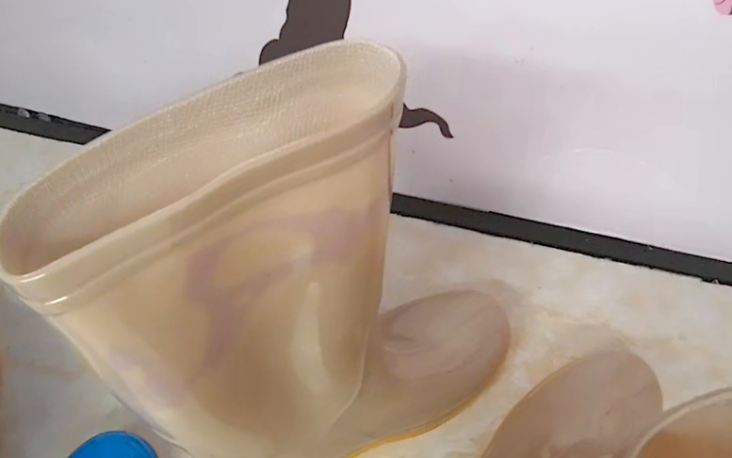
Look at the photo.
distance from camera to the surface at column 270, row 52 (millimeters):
557
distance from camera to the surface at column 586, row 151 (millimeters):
542
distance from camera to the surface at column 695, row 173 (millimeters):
531
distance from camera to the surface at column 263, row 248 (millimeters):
257
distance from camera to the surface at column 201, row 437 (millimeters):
296
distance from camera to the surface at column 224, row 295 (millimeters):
258
